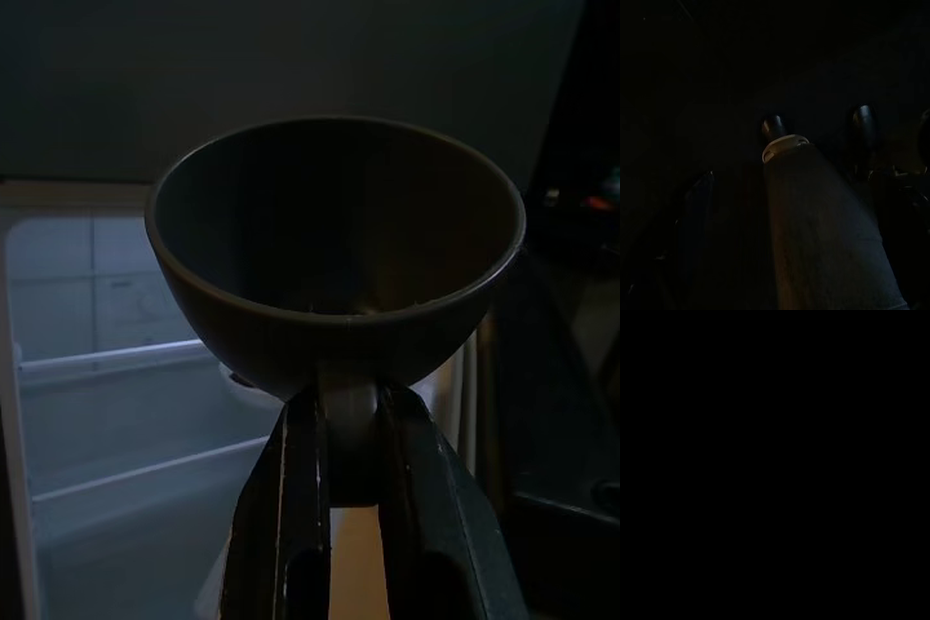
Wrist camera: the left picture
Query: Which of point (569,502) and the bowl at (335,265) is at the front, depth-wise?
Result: point (569,502)
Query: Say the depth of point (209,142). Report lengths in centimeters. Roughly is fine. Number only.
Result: 14
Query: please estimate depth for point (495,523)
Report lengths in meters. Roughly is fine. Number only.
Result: 0.07
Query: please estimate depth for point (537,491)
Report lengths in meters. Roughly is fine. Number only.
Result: 0.10
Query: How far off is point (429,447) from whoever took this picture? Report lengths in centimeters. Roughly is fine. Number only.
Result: 8
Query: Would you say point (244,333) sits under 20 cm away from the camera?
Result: yes
